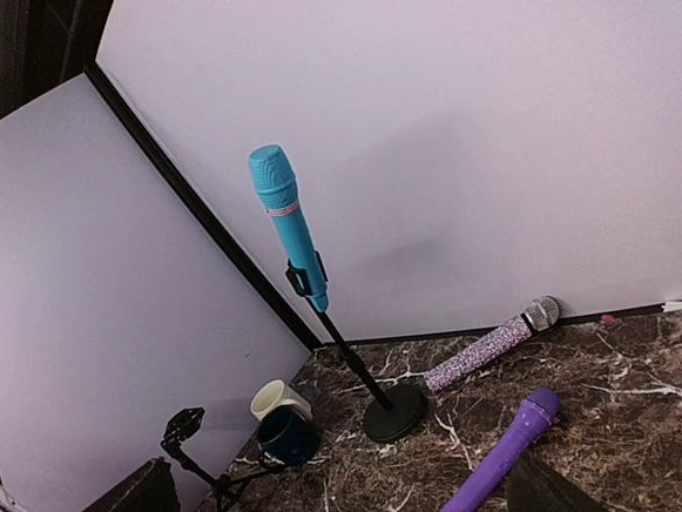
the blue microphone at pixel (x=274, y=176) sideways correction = left 3 inches
